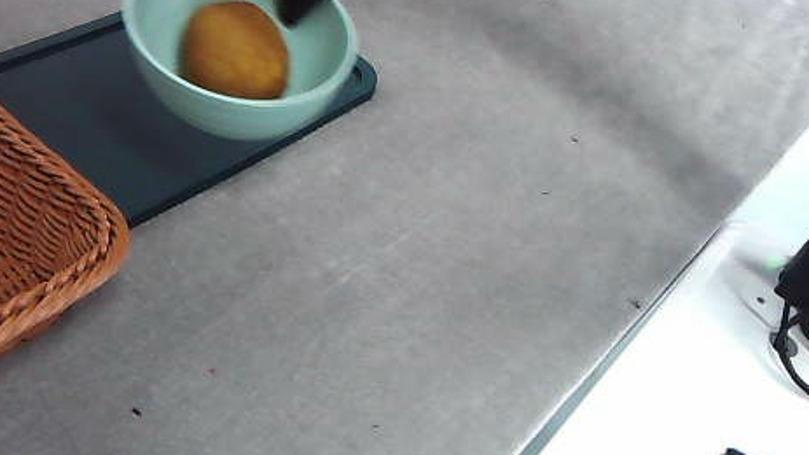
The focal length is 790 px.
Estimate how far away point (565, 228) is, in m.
0.56
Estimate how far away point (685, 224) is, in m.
0.59
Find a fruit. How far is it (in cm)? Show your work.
Position in the image: (235, 51)
Opposite edges: (184, 49), (287, 49)
Apparent span = 287 - 184 = 103 px
Real span: about 6.3 cm
Distance from the camera = focal length * real span / apparent span = 790 * 6.3 / 103 = 48.3 cm
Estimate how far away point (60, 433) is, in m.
0.38
